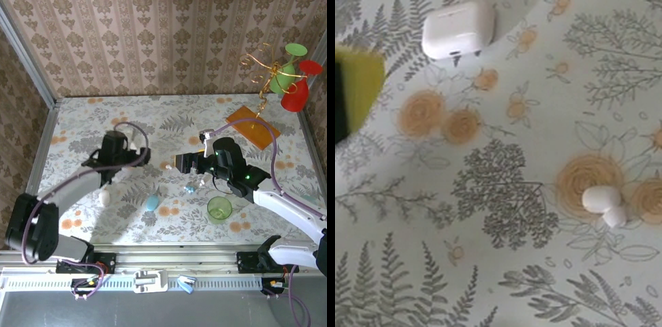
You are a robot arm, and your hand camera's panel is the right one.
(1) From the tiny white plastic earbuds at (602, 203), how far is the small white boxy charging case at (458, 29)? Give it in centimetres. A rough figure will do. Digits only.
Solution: 18
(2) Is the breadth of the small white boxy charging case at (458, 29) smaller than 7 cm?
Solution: yes
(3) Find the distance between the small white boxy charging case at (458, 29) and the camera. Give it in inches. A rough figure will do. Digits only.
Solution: 16
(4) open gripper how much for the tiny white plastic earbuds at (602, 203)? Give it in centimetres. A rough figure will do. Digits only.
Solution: 2
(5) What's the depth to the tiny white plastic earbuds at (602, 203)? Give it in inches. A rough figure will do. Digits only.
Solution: 12
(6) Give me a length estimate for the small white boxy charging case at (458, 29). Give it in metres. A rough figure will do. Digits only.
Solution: 0.06
